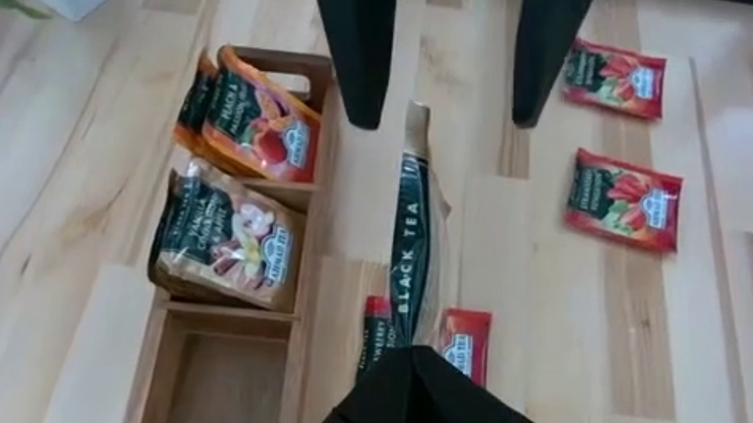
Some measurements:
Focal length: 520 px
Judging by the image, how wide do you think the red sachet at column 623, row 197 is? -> Close to 7.3 centimetres.
